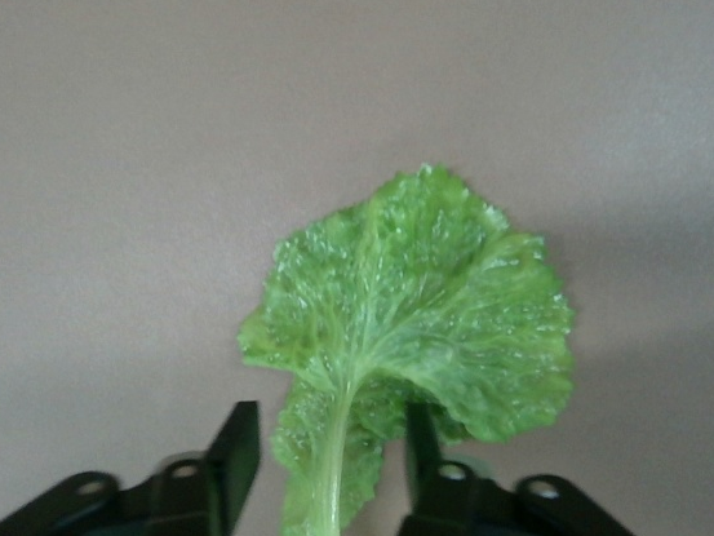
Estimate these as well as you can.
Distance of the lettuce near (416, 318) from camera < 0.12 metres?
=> No
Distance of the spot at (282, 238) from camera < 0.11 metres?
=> No
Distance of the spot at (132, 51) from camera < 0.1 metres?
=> No
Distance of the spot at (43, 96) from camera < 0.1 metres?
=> No
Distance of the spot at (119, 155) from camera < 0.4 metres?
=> Yes
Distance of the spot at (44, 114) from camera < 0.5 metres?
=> Yes
